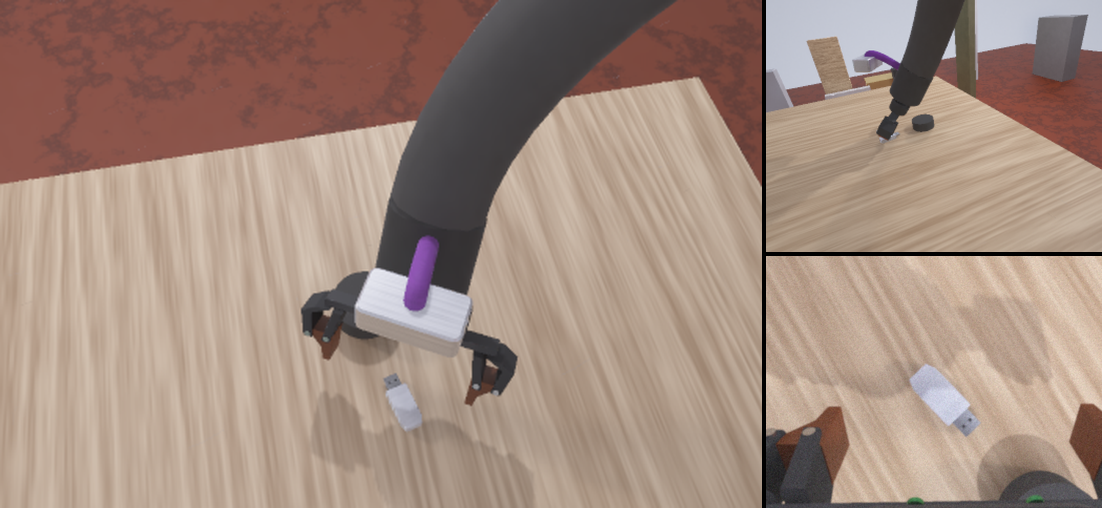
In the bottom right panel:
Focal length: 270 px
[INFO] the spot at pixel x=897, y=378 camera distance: 16.4 centimeters
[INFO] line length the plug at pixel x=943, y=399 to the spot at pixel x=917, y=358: 3.1 centimeters
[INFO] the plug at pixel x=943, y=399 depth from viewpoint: 15.3 centimeters
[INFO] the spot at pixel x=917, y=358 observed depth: 16.4 centimeters
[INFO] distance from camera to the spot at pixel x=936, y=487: 16.2 centimeters
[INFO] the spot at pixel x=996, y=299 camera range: 16.4 centimeters
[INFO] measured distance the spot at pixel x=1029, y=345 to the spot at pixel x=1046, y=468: 7.5 centimeters
